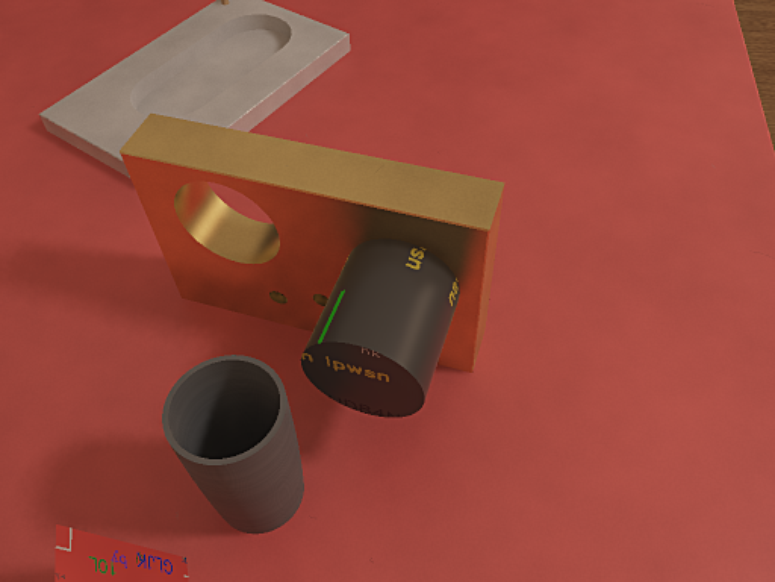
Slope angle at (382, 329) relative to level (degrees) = 14
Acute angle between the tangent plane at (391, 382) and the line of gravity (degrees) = 0
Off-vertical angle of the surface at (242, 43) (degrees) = 90
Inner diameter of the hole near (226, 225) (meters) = 0.042
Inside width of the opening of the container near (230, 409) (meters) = 0.033
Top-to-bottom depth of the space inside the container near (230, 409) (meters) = 0.058
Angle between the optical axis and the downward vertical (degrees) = 38
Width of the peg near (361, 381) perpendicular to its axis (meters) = 0.042
